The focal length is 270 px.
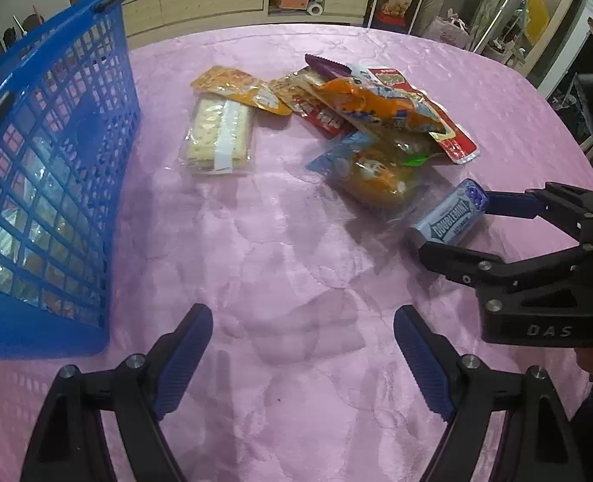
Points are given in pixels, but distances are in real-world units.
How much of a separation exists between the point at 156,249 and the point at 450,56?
0.491 meters

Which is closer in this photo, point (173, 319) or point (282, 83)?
point (173, 319)

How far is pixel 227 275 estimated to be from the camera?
14.5 centimetres

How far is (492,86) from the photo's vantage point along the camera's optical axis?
28.6 cm

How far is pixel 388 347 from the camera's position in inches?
5.29

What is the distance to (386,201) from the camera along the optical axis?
15.2cm

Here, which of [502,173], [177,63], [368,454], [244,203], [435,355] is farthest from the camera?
[177,63]

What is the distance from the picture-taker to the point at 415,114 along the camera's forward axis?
15.2 cm

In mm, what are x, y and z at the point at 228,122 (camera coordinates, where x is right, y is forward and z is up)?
(-49, 175, 86)

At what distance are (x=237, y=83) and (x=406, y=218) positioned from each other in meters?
0.174

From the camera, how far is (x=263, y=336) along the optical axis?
0.437 feet

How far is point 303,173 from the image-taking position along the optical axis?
17.7 cm

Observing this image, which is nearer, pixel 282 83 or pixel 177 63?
pixel 282 83

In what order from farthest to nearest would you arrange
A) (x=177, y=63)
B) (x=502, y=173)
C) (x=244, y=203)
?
(x=177, y=63)
(x=502, y=173)
(x=244, y=203)

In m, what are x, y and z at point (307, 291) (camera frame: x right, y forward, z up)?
(0.006, 0.145, -0.028)

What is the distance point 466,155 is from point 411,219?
106 millimetres

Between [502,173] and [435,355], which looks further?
[502,173]

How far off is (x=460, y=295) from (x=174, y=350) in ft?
0.541

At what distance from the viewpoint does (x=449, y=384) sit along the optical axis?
61 millimetres

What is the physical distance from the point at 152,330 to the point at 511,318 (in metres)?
0.171

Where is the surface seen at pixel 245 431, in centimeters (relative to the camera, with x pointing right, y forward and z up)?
(-2.7, 11.1, -9.9)

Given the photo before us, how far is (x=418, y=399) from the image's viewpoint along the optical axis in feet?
0.399

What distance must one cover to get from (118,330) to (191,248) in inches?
2.72
